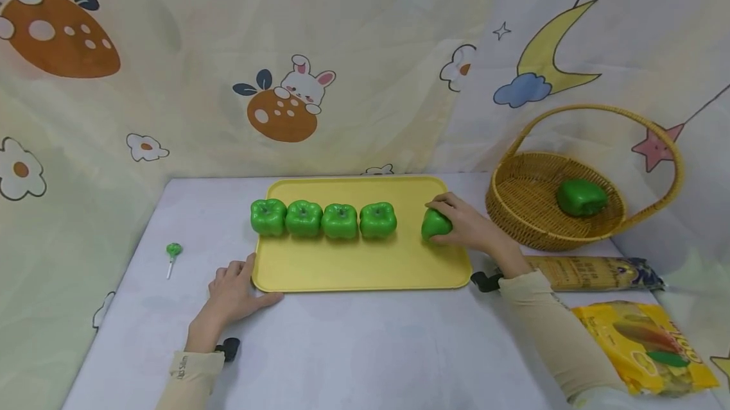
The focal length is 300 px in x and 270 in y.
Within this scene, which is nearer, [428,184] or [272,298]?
[272,298]

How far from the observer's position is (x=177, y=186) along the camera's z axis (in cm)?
71.2

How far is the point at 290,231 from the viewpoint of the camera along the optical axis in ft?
1.936

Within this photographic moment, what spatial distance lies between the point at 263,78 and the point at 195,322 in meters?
0.445

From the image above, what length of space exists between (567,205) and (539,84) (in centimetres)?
29.3

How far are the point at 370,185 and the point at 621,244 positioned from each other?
1.933 ft

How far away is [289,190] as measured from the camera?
0.709m

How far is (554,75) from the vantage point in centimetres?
55.5

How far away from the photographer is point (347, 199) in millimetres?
684

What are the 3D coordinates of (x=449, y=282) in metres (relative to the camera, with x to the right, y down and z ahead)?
(0.158, 0.163, 0.581)

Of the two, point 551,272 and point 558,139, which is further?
point 558,139

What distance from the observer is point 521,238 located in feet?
2.085

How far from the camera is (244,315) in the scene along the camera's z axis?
0.488 m

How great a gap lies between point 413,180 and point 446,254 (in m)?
0.227

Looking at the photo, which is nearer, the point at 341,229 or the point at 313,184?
the point at 341,229

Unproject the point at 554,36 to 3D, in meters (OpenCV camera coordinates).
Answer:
(0.303, -0.300, 0.491)

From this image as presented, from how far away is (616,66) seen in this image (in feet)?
1.797

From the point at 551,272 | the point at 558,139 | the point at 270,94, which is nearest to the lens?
the point at 270,94

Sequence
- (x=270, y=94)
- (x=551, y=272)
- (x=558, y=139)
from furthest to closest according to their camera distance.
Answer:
(x=558, y=139) → (x=551, y=272) → (x=270, y=94)

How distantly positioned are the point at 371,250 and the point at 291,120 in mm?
327

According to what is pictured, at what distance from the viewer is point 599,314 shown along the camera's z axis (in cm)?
51.2

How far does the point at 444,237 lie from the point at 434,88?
298 millimetres

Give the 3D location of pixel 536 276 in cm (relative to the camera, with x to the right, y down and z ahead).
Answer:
(24.9, 11.5, 45.4)
